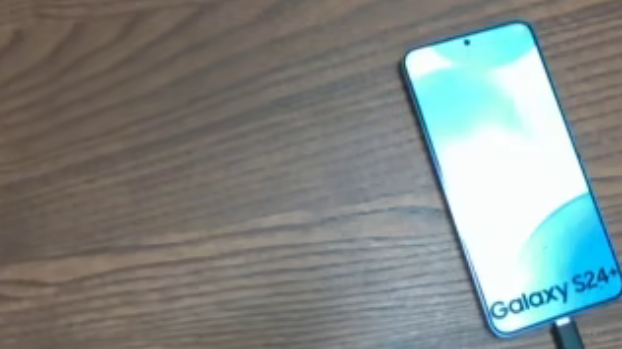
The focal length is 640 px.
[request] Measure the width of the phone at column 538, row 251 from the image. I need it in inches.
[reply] Around 2.9 in.
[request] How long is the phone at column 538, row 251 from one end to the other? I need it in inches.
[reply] Around 6.1 in.
